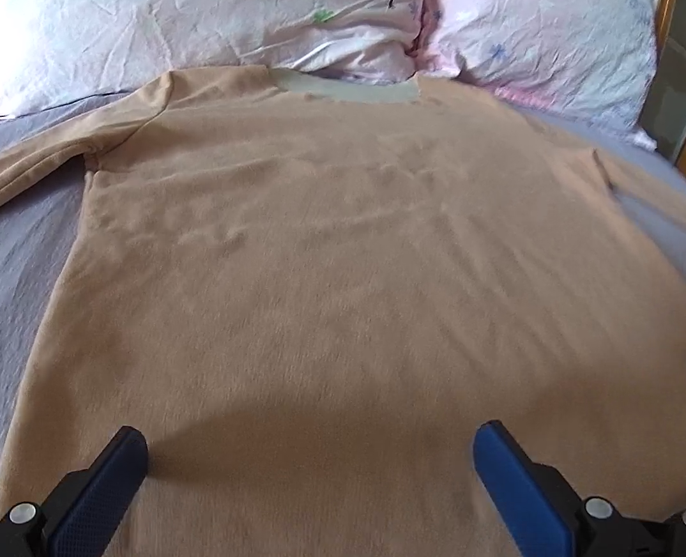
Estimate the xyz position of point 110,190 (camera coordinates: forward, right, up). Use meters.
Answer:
(0.201, -0.136, 0.056)

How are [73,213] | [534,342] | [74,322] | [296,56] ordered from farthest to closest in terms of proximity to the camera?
1. [296,56]
2. [73,213]
3. [534,342]
4. [74,322]

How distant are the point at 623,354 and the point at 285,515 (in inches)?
7.18

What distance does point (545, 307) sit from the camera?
183 millimetres

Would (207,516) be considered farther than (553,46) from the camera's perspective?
No

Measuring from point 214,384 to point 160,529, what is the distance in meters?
0.06

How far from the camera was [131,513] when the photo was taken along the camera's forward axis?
91mm

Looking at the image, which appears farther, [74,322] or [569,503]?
[74,322]

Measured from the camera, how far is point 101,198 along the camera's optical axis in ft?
0.64

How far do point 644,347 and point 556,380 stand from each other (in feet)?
0.27

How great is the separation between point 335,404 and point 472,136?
296 mm

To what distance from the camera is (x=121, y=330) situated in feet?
0.45

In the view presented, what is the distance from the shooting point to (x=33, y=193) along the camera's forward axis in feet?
0.67

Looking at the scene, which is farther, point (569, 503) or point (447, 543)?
point (447, 543)

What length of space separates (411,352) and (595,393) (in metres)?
0.09

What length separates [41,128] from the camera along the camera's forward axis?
28.7 centimetres

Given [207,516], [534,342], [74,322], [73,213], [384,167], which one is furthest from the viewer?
[384,167]

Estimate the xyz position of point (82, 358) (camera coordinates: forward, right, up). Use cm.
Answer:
(12.2, -9.7, -2.8)

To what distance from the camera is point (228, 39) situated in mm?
337

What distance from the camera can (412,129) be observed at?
1.048 ft

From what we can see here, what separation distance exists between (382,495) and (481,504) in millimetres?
35

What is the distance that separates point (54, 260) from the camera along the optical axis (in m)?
0.16

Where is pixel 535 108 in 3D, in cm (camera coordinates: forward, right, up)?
(50.9, 29.5, 26.1)
